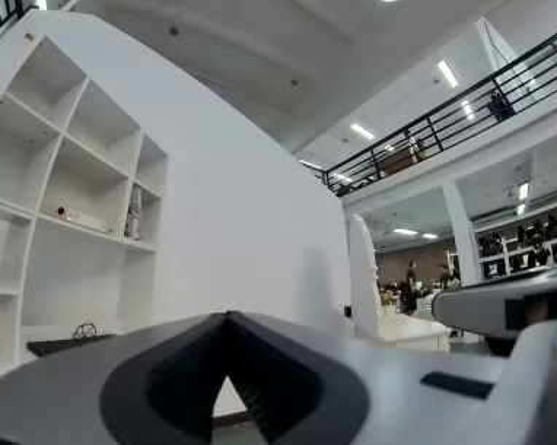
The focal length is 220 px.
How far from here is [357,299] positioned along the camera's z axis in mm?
1753

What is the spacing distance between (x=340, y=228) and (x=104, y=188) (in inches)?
97.08

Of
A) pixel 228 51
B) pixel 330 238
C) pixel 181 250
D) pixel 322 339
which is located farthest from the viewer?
pixel 228 51

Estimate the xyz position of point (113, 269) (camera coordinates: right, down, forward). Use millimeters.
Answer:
(-954, 297, 1053)

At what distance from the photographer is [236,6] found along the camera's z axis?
325.2 centimetres

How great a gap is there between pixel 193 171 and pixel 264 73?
4691 millimetres

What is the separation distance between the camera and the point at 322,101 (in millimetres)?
5588

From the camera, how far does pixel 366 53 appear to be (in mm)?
4486

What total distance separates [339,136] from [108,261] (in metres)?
6.462

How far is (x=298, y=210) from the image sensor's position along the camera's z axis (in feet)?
7.421

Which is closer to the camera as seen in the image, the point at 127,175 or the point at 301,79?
the point at 127,175

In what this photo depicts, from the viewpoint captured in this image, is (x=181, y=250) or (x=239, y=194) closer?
(x=181, y=250)

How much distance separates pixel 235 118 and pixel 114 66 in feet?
4.215

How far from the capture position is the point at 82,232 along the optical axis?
2.071 ft

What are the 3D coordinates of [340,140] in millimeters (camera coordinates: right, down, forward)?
(1890, -2368, 6379)

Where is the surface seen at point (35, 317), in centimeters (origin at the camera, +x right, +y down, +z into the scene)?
(-109.0, 48.8, 60.0)

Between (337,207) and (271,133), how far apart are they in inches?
179.13

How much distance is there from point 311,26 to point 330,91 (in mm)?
1777

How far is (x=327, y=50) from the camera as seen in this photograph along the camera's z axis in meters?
4.478

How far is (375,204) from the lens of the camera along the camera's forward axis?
15.903 feet

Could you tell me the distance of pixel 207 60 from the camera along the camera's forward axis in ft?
13.760

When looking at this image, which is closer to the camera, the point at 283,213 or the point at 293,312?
the point at 293,312

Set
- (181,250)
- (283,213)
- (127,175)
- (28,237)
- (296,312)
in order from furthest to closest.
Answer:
(283,213) → (296,312) → (181,250) → (127,175) → (28,237)
